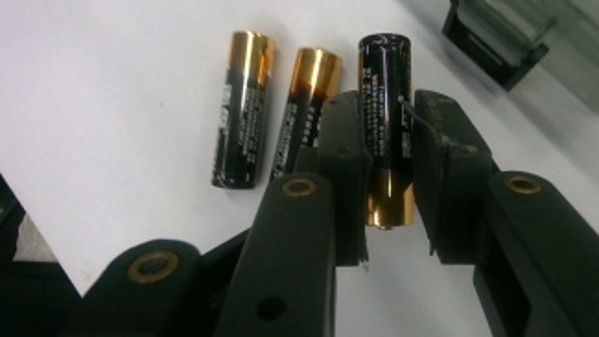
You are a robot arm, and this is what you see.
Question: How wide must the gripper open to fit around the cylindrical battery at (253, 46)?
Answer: About 1.3cm

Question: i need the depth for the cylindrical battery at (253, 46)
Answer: About 12.3cm

